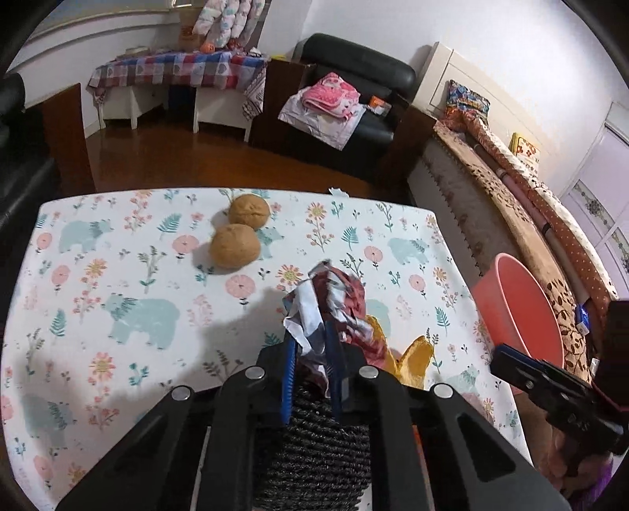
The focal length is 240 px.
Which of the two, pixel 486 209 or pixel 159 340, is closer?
pixel 159 340

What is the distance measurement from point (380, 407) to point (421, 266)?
234 mm

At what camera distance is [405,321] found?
21.1 cm

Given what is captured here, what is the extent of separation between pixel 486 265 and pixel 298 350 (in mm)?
779

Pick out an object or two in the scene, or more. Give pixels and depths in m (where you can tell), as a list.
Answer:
- black sofa [354,87]: 1.221 m
- black foam net [319,444]
- bed [531,204]
- table [118,275]: 0.149 m

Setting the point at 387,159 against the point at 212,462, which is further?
the point at 387,159

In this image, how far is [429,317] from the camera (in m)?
0.222

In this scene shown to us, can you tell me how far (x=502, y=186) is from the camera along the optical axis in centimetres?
74.4

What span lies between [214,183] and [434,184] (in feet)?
3.419

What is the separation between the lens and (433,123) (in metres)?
1.002

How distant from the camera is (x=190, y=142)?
3.833 feet

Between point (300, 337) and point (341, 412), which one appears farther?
point (300, 337)

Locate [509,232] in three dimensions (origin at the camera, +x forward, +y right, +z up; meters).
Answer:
(0.553, 0.599, 0.104)

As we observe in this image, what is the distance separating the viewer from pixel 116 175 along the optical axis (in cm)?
86.5

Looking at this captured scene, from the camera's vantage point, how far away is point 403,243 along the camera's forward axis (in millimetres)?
275

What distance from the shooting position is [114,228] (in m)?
0.168

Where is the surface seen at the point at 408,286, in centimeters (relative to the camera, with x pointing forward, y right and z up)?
(23.9, 10.0, -2.0)

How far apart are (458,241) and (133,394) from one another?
3.231ft
